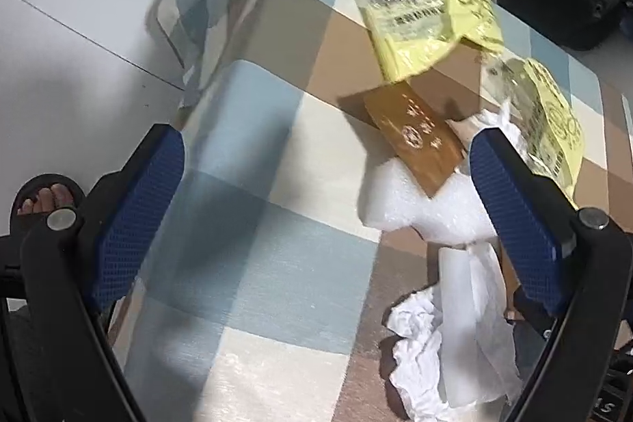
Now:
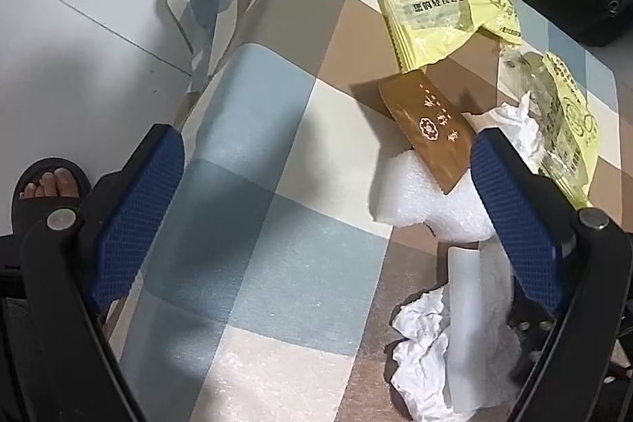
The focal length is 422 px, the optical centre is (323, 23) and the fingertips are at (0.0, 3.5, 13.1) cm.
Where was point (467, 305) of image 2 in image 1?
[459, 303]
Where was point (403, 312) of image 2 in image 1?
[395, 312]
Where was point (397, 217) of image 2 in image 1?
[385, 222]
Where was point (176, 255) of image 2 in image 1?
[174, 261]
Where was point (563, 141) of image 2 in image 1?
[546, 145]
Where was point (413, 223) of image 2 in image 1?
[400, 227]
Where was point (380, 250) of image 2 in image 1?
[370, 253]
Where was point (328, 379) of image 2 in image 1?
[324, 377]
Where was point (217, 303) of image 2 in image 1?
[216, 306]
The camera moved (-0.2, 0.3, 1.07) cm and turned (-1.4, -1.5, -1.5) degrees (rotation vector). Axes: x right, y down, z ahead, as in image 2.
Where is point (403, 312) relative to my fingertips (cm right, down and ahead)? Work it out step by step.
Same point in image 1: (395, 312)
Lens distortion: too large to triangulate
Depth ≈ 16.2 cm
Right of the camera ≈ 3.8 cm
Down from the camera ≈ 13.6 cm
Offset = (right, down, depth) - fingertips = (3.8, 13.6, 16.2) - (0.0, 3.5, 13.1) = (3.8, 10.1, 3.1) cm
Would the fingertips close on that exact spot? no
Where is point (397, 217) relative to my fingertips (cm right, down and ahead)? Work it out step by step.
Same point in image 1: (385, 222)
Lens distortion: too large to triangulate
Depth ≈ 17.4 cm
Right of the camera ≈ 3.3 cm
Down from the camera ≈ 8.7 cm
Offset = (right, down, depth) - fingertips = (3.3, 8.7, 17.4) - (0.0, 3.5, 13.1) = (3.3, 5.2, 4.3) cm
Would the fingertips close on that exact spot? no
